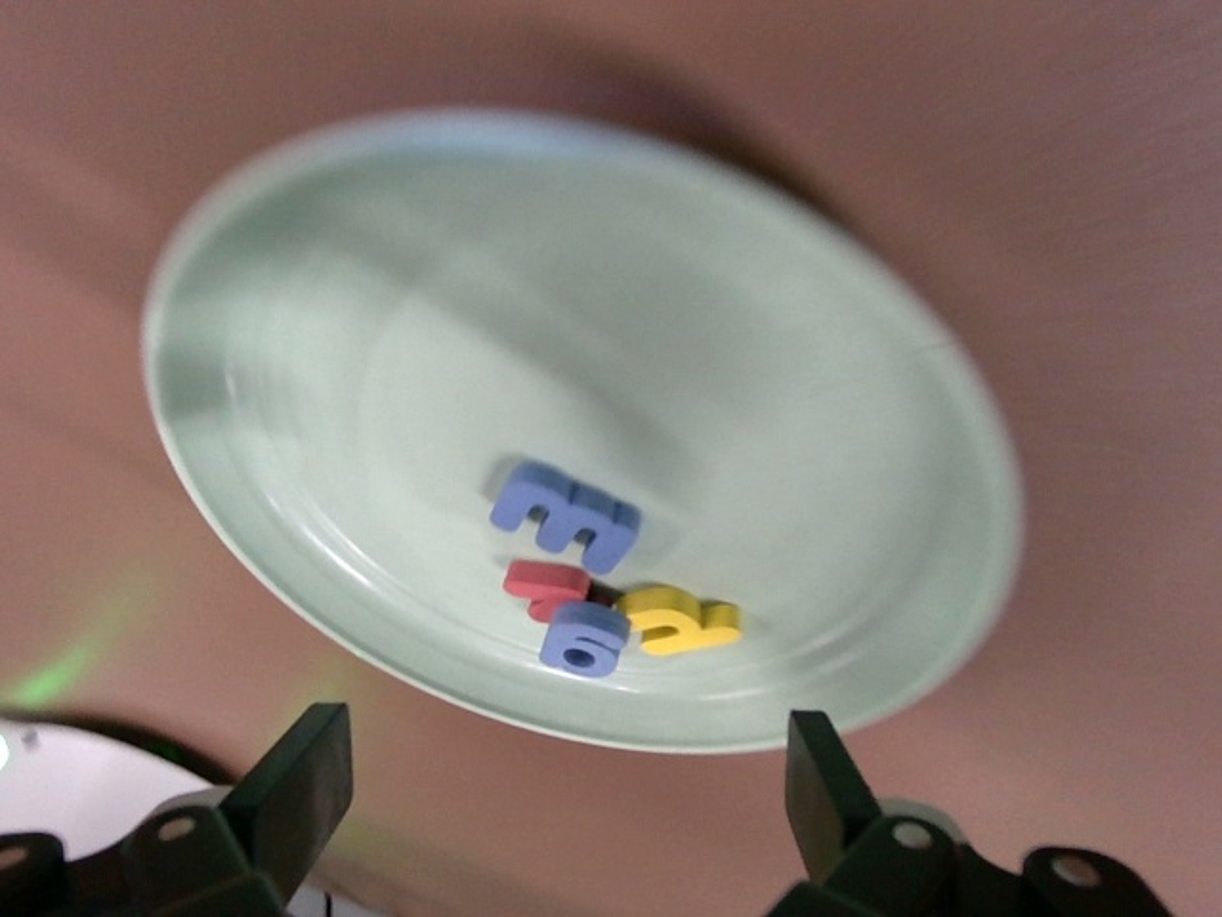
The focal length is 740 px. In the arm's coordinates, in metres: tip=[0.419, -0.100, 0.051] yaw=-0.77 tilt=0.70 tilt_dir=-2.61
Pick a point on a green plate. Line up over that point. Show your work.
Green plate: pixel (573, 306)
Spot straight below the gripper: (617, 571)
Error right in the picture ≈ -0.009 m
Error up in the picture ≈ 0.078 m
Picture right, in the arm's axes = (cos(yaw), sin(yaw)) = (cos(-0.77), sin(-0.77)) = (0.718, -0.696)
Picture up, in the arm's axes = (-sin(yaw), cos(yaw)) = (0.696, 0.718)
Move = error right × picture right + error up × picture up = -0.009 × (0.718, -0.696) + 0.078 × (0.696, 0.718) = (0.048, 0.062) m
Goal = tip + move = (0.419, -0.100) + (0.048, 0.062) = (0.467, -0.038) m
Length of the move = √(0.048² + 0.062²) = 0.078 m
Lined up before the move (within 0.02 m)? 0.078 ≥ 0.02, so no
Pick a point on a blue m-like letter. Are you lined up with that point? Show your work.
Blue m-like letter: pixel (562, 516)
Spot straight below the gripper: (617, 571)
Error right in the picture ≈ -0.014 m
Error up in the picture ≈ 0.019 m
Picture right, in the arm's axes = (cos(yaw), sin(yaw)) = (cos(-0.77), sin(-0.77)) = (0.718, -0.696)
Picture up, in the arm's axes = (-sin(yaw), cos(yaw)) = (0.696, 0.718)
Move = error right × picture right + error up × picture up = -0.014 × (0.718, -0.696) + 0.019 × (0.696, 0.718) = (0.003, 0.023) m
Goal = tip + move = (0.419, -0.100) + (0.003, 0.023) = (0.422, -0.077) m
Length of the move = √(0.003² + 0.023²) = 0.023 m
Lined up (within 0.02 m)? 0.023 ≥ 0.02, so no
